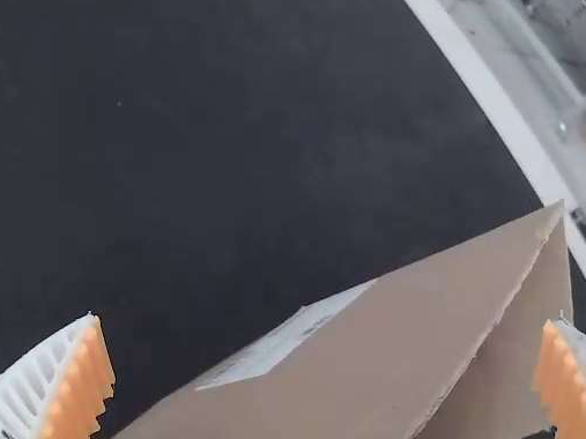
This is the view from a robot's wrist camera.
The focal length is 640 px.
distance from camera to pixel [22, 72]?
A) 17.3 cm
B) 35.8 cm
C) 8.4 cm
B) 35.8 cm
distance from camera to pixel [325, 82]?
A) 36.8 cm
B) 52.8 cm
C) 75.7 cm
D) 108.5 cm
B) 52.8 cm
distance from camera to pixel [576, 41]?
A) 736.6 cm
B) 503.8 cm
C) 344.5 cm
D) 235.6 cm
C) 344.5 cm
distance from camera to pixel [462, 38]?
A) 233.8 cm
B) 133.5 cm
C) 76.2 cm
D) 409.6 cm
C) 76.2 cm
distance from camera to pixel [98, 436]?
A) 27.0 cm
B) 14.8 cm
A) 27.0 cm
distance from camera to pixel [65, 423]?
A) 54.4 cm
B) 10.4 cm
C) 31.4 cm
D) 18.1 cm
B) 10.4 cm
